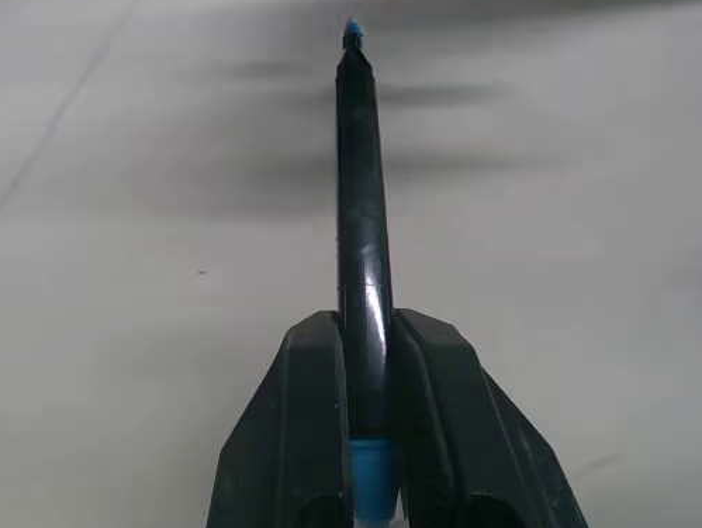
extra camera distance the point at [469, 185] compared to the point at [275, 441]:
135 mm
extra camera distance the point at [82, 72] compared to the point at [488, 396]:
225 mm
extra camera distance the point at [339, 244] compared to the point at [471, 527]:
45 mm
